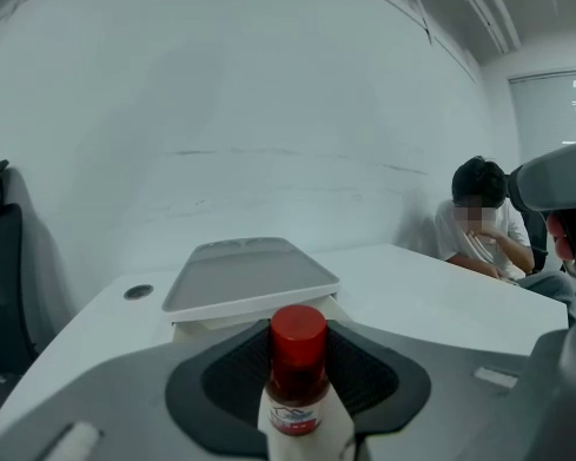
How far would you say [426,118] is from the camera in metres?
0.655

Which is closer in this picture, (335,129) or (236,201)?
(236,201)

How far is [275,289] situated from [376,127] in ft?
2.227

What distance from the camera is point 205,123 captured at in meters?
0.406

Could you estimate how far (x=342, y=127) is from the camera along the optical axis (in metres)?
0.525

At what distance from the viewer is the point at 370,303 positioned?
279 mm

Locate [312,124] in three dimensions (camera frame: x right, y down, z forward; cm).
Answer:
(7.2, -32.4, 49.4)

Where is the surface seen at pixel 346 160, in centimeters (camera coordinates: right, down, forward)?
(19.2, -23.2, 55.0)

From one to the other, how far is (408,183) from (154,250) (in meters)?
0.939

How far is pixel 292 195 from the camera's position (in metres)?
0.513

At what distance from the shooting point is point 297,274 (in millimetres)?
222

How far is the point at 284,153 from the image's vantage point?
19.10 inches

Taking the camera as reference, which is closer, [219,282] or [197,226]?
[219,282]

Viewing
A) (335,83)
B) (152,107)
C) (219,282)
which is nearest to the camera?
(219,282)

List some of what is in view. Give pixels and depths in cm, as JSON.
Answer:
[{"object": "box", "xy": [231, 316], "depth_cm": 16.0}, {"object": "bottle", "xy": [297, 382], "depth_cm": 8.1}]

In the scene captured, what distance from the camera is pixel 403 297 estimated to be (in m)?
0.279

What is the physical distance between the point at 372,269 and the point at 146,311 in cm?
49.2

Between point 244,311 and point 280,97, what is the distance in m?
0.548
